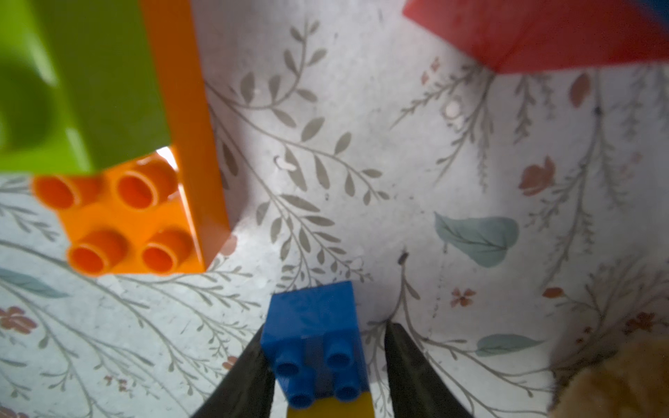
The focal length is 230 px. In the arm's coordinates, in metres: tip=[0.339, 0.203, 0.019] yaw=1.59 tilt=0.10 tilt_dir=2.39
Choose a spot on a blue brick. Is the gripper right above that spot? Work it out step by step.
Blue brick: at (311, 318)
Where the gripper would land: (332, 327)
Gap right in the image ≈ -0.008 m
Gap up in the image ≈ 0.022 m
Image right, in the arm's axes = (cos(yaw), sin(yaw)) = (cos(1.59), sin(1.59)) = (-0.019, 1.000)
Image up, in the arm's axes = (-sin(yaw), cos(yaw)) = (-1.000, -0.019)
Move = gap right · image right + gap up · image up = -0.008 · (-0.019, 1.000) + 0.022 · (-1.000, -0.019) = (-0.022, -0.008) m
Goal = tip + move = (0.339, 0.203) + (-0.022, -0.008) = (0.317, 0.195) m
Length of the move = √((-0.022)² + (-0.008)²) = 0.023 m
Lined up (within 0.02 m)? 0.023 ≥ 0.02, so no
